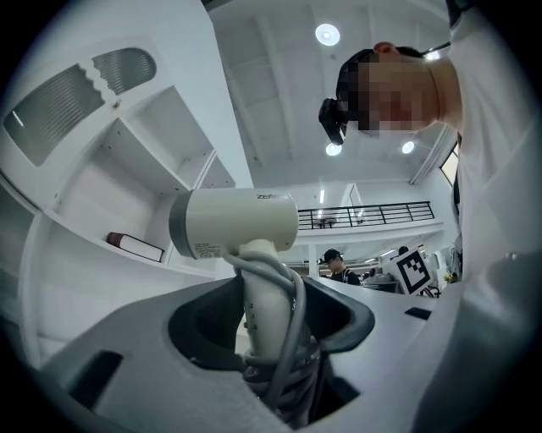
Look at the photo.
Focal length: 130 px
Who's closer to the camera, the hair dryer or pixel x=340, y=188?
hair dryer
